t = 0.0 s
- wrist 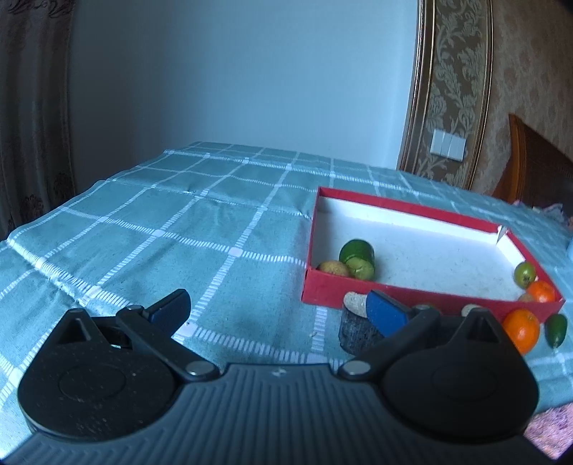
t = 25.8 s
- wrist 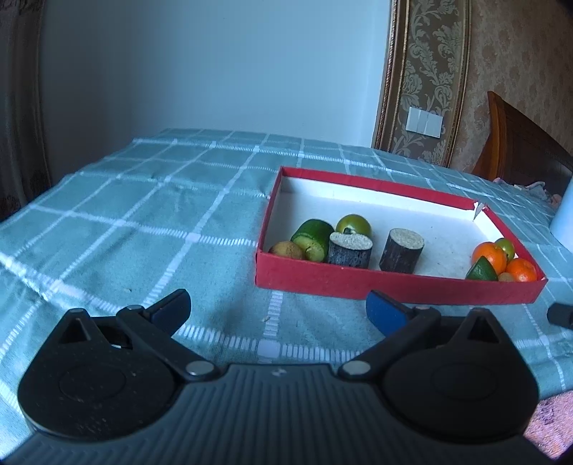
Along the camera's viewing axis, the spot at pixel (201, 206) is 301mm out.
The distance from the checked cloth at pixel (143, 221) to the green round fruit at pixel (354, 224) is 214mm.
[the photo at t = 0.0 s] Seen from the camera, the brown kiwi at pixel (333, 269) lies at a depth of 202mm.
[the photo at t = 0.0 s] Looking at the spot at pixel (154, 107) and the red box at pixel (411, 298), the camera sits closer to the red box at pixel (411, 298).
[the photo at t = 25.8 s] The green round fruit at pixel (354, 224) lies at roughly 235mm from the camera.
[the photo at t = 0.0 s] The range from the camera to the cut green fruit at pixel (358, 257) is 216mm.
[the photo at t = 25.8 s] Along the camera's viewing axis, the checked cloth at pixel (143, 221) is 260mm out.
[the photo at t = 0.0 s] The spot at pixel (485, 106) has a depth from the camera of 755mm.
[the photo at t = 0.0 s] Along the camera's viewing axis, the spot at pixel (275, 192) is 411mm out.
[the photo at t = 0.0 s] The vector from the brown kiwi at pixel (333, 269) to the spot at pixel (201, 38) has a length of 863mm.
